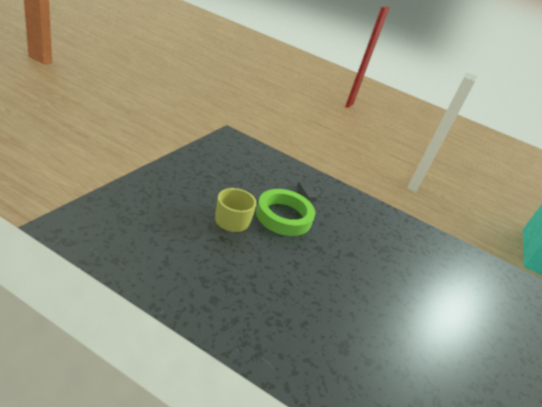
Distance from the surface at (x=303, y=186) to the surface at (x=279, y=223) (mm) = 151
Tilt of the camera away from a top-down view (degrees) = 55
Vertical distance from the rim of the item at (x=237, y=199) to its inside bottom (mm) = 41
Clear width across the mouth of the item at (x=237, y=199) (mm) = 57
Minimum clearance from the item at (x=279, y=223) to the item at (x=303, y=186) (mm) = 24
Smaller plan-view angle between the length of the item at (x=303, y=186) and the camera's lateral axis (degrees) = 70
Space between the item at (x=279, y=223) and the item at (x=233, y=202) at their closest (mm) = 17
